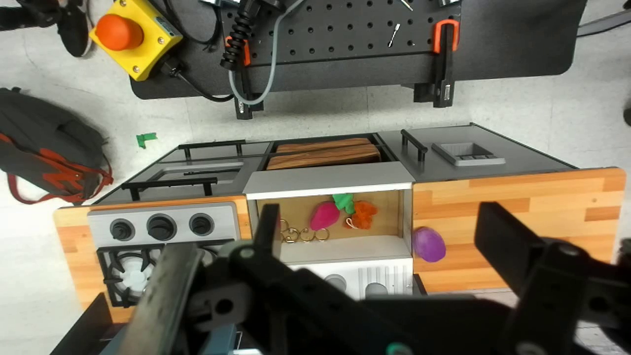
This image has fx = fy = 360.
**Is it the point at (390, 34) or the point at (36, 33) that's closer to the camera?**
The point at (390, 34)

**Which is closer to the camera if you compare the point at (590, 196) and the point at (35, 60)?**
The point at (590, 196)

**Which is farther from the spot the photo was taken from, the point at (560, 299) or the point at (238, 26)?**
The point at (238, 26)

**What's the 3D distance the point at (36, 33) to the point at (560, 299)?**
147.0 centimeters

